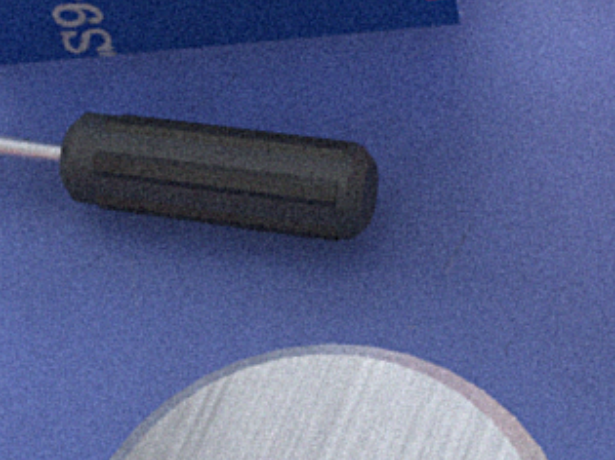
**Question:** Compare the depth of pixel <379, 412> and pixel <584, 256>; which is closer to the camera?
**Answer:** Pixel <379, 412>.

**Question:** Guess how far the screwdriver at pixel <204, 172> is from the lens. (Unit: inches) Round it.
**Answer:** About 16 inches.

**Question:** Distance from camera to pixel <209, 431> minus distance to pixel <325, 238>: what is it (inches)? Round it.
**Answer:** About -5 inches.

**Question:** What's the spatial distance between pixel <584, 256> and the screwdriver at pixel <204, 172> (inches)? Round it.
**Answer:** About 3 inches.

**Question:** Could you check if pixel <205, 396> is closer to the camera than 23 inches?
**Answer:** Yes.

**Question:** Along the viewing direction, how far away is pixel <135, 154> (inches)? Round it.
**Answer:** About 16 inches.

